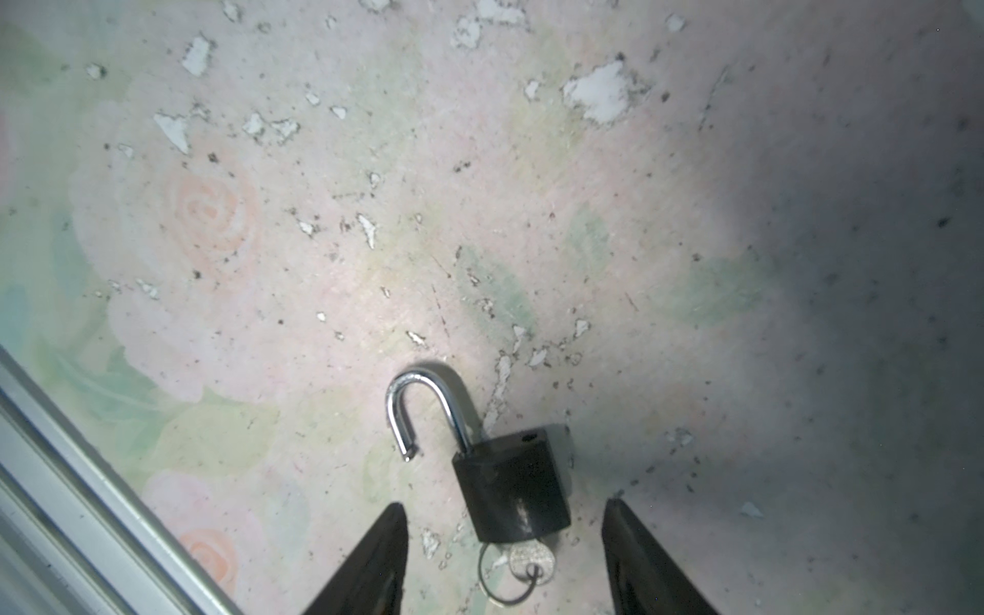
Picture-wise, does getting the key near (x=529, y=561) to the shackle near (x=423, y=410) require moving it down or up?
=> Up.
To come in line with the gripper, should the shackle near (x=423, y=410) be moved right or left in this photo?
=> Right.
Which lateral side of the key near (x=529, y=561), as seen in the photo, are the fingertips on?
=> Left.
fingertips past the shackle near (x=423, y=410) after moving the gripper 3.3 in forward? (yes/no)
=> Yes.
